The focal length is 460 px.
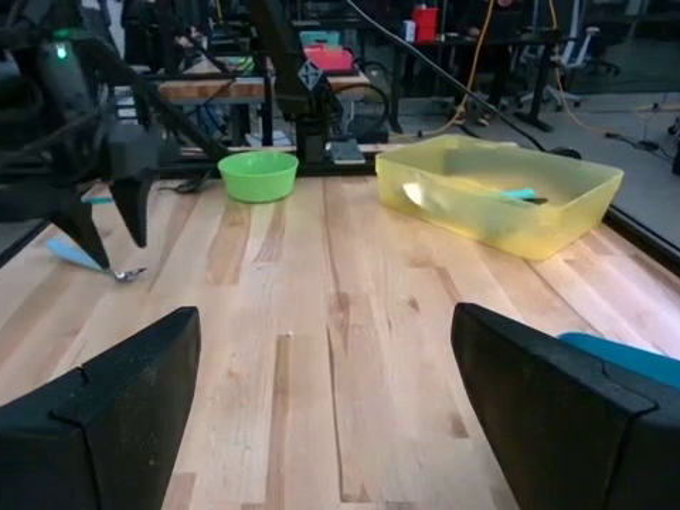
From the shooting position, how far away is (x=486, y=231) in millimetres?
548

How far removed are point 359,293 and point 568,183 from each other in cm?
35.2

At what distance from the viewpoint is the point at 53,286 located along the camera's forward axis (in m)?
0.45

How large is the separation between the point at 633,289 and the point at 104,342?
502 millimetres

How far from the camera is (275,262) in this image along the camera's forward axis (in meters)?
0.51

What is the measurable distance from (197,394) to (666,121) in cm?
474.1

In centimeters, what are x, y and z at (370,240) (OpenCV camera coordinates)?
(3.5, -1.8, 56.2)

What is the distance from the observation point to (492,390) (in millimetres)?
102

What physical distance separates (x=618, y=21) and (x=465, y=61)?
6.083ft

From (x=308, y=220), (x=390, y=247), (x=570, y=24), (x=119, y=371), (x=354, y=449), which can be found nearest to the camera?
(x=119, y=371)

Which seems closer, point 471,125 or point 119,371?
point 119,371

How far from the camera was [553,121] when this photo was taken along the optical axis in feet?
14.28

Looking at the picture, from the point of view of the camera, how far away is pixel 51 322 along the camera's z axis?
399mm

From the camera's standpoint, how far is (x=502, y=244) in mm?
539

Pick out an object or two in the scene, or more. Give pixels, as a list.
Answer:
- yellow bin [502, 191]

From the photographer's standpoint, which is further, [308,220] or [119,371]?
[308,220]

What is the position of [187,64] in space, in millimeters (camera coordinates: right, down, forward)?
(-649, -812, 1897)

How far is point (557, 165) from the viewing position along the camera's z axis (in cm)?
63.9
